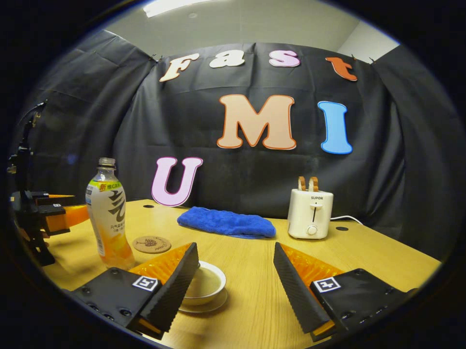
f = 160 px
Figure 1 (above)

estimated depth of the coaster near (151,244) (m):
0.312
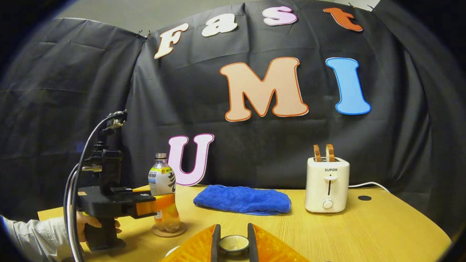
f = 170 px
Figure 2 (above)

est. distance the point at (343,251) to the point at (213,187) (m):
0.532
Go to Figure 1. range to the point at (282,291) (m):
0.174
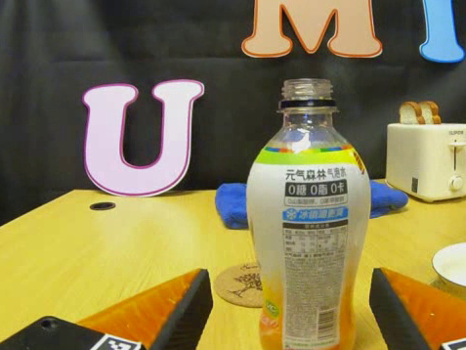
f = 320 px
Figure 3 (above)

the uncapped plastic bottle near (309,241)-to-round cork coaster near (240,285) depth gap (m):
0.155
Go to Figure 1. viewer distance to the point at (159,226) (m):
0.454
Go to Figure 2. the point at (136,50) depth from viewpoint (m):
1.155
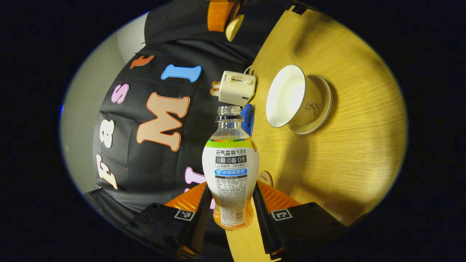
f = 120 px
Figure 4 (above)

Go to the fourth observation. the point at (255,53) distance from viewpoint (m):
0.563
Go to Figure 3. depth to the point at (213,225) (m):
0.492
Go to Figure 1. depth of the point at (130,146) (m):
0.906
